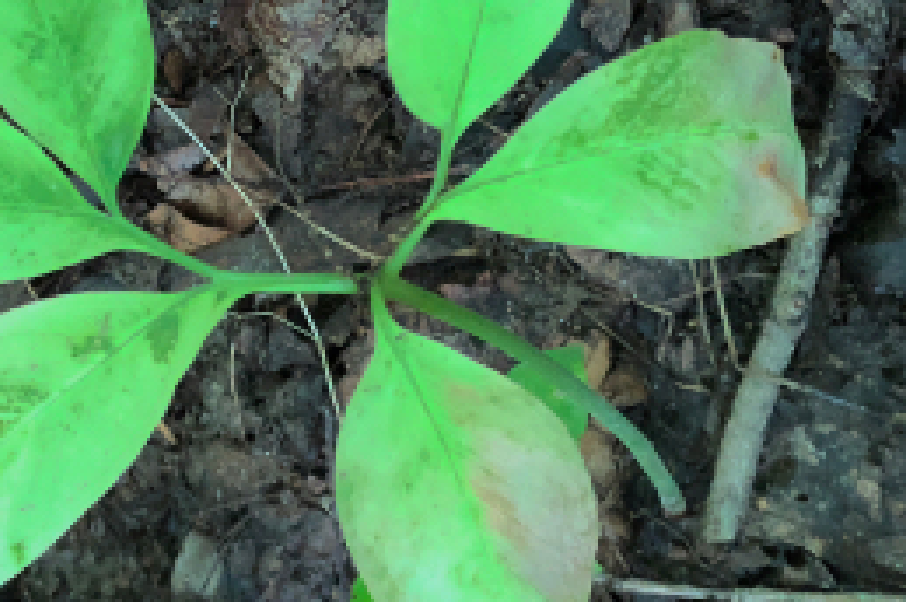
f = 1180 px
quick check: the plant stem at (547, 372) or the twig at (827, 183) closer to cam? The plant stem
